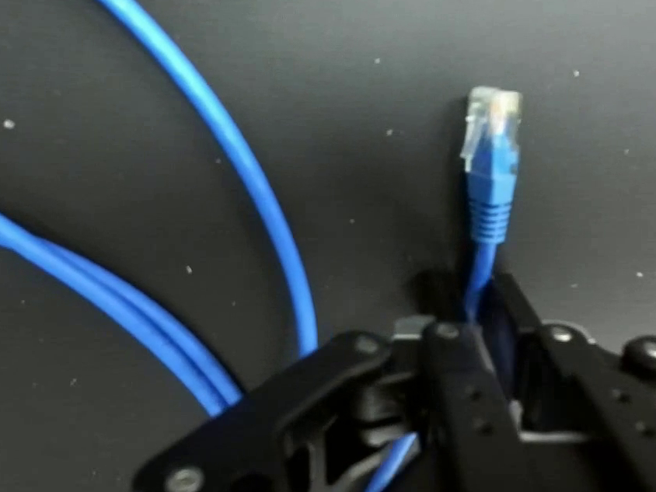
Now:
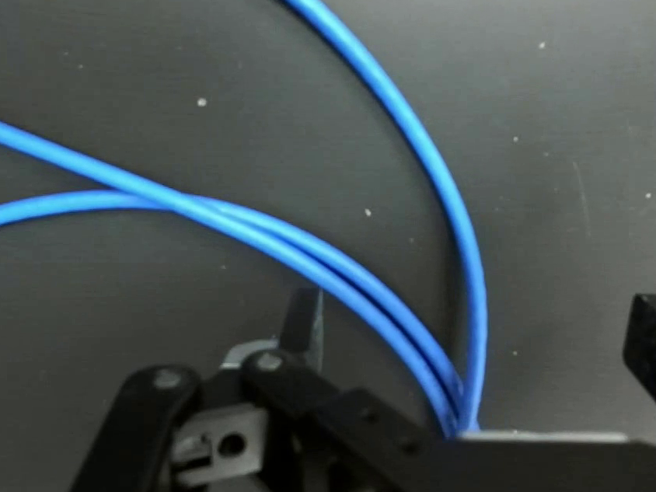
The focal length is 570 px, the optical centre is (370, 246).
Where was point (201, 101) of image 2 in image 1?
[8, 123]
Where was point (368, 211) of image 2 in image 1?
[189, 269]
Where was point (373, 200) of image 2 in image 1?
[196, 258]
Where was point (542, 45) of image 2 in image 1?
[389, 133]
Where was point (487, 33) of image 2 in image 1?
[334, 109]
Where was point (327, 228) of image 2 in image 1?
[143, 278]
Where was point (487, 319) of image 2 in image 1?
hidden
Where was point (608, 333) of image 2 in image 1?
hidden
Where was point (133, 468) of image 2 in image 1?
on the gripper
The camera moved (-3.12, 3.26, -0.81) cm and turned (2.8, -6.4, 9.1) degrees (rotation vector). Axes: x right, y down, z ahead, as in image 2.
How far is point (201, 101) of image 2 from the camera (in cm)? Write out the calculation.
Match in image 1: (8, 123)
Lens distortion: small
Corrected for the turn = (8, 123) rotated by (-2.8, 6.4, -9.1) degrees = (82, 208)
Parallax in x = 82 - 201 = -119 px
Pixels from centre = 82 - 370 = -288 px
Depth = (focal length × move right - pixels from centre × move ahead) / parallax = (570 × (-3.12) - (-288) × (-0.81)) / (-119) = (-1778.4 - 233.28) / (-119) = -2011.68 / (-119) = 16.9 cm
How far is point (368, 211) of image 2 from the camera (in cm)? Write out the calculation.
Match in image 1: (189, 269)
Lens distortion: small
Corrected for the turn = (189, 269) rotated by (-2.8, 6.4, -9.1) degrees = (264, 319)
Parallax in y = 319 - 211 = 108 px
Pixels from centre = 319 - 246 = 73 px
Depth = (focal length × move down - pixels from centre × move ahead) / parallax = (570 × 3.26 - 73 × (-0.81)) / 108 = (1858.2 - (-59.13)) / 108 = 1917.33 / 108 = 17.8 cm
